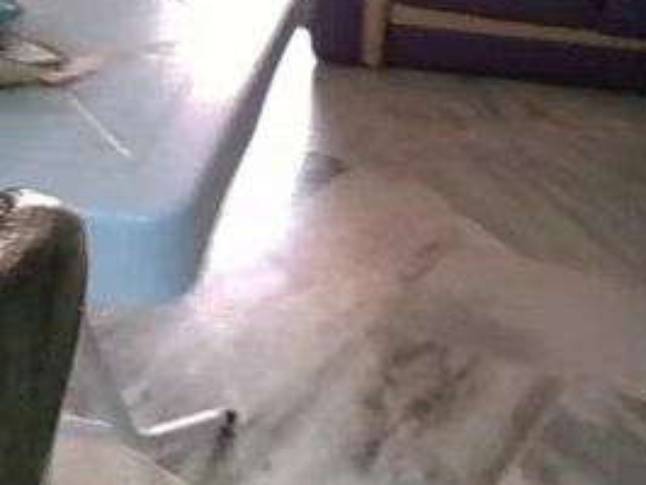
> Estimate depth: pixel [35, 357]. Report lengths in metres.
0.085
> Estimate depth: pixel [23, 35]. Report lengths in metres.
0.504
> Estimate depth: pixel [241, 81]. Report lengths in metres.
0.466
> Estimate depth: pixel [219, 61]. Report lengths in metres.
0.487
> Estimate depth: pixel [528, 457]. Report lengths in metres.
1.287
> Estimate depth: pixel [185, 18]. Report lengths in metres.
0.550
